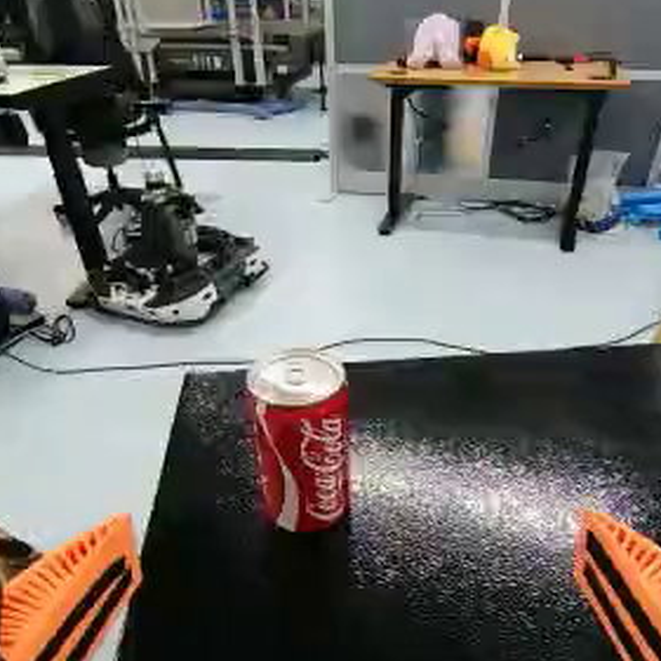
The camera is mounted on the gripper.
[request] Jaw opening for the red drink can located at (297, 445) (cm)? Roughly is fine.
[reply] 5
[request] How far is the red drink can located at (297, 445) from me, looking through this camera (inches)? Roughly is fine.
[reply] 12
